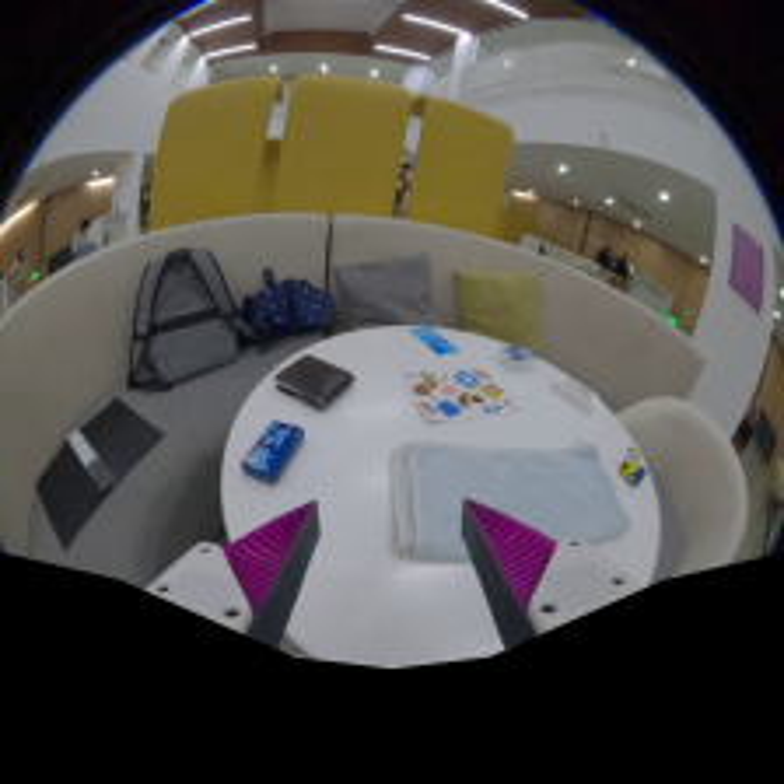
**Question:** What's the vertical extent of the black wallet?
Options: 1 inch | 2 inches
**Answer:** 1 inch

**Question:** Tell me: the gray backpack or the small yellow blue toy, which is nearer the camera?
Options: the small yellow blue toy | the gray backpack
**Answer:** the small yellow blue toy

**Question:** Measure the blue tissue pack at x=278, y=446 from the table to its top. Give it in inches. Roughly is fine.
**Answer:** 1 inch

